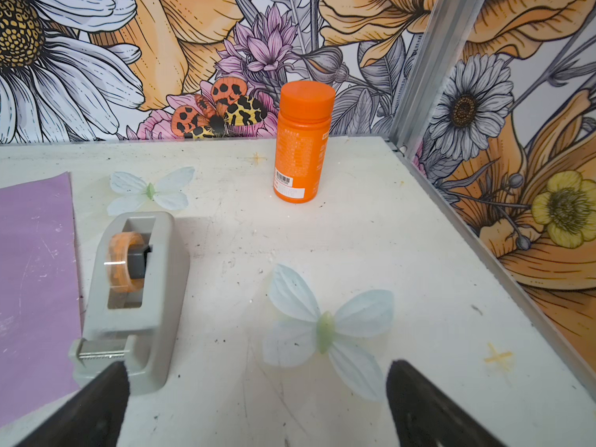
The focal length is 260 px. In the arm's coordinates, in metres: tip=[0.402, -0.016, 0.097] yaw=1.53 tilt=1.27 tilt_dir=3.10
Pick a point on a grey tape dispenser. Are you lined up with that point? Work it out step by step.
Grey tape dispenser: pixel (133, 294)
Where the gripper would land if lowered straight down: (256, 435)
Gap right in the picture ≈ -0.083 m
Gap up in the picture ≈ 0.068 m
Picture right, in the arm's axes = (cos(yaw), sin(yaw)) = (cos(1.53), sin(1.53)) = (0.041, 0.999)
Picture up, in the arm's axes = (-sin(yaw), cos(yaw)) = (-0.999, 0.041)
Move = gap right · picture right + gap up · picture up = -0.083 · (0.041, 0.999) + 0.068 · (-0.999, 0.041) = (-0.071, -0.080) m
Target = tip + move = (0.402, -0.016) + (-0.071, -0.080) = (0.331, -0.096) m
Distance to move = √((-0.071)² + (-0.080)²) = 0.107 m
Lined up (within 0.02 m)? 0.107 ≥ 0.02, so no
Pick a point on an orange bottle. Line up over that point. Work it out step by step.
Orange bottle: pixel (301, 142)
Where the gripper would land if lowered straight down: (256, 435)
Gap right in the picture ≈ 0.044 m
Gap up in the picture ≈ 0.202 m
Picture right, in the arm's axes = (cos(yaw), sin(yaw)) = (cos(1.53), sin(1.53)) = (0.041, 0.999)
Picture up, in the arm's axes = (-sin(yaw), cos(yaw)) = (-0.999, 0.041)
Move = gap right · picture right + gap up · picture up = 0.044 · (0.041, 0.999) + 0.202 · (-0.999, 0.041) = (-0.200, 0.052) m
Target = tip + move = (0.402, -0.016) + (-0.200, 0.052) = (0.202, 0.036) m
Distance to move = √((-0.200)² + 0.052²) = 0.207 m
Lined up before moving (within 0.02 m)? 0.207 ≥ 0.02, so no
